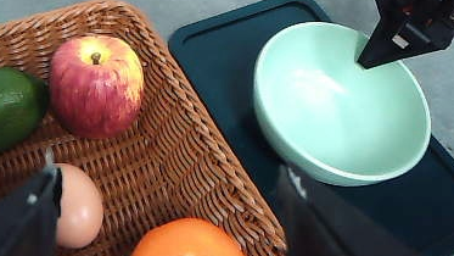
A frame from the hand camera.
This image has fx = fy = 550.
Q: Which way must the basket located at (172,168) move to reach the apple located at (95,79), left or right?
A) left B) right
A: A)
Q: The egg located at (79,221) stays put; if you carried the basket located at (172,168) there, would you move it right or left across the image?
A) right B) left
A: B)
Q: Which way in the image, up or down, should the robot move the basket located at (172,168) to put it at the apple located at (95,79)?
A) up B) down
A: A)
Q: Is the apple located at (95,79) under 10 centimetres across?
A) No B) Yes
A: B)
